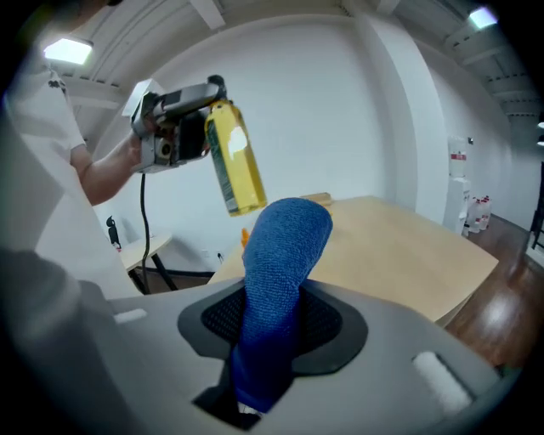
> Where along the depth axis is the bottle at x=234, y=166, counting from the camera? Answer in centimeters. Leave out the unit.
14
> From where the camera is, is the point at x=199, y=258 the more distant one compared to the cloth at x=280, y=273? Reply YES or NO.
YES
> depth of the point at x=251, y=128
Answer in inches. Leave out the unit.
34
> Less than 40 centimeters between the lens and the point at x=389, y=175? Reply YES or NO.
NO
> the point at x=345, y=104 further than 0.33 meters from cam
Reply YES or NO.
YES
